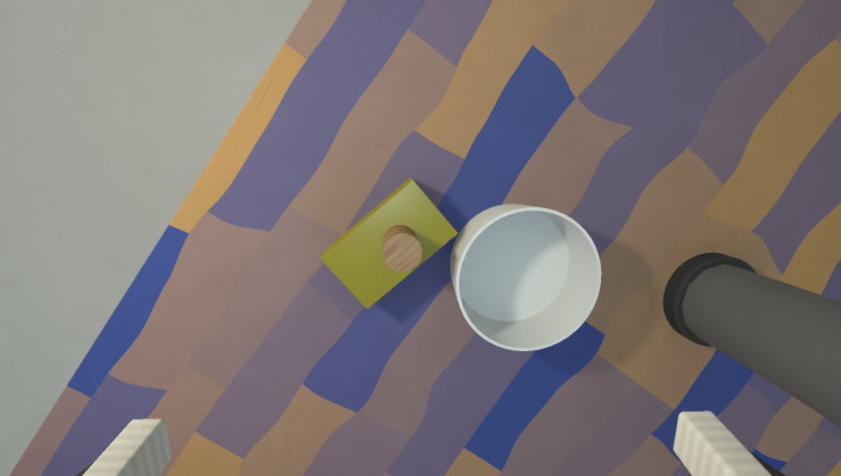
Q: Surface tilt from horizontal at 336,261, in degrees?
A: 0 degrees
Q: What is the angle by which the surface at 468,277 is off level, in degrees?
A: 0 degrees
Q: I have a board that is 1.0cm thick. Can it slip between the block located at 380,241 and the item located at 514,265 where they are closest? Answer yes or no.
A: no
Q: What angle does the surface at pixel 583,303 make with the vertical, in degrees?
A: 3 degrees
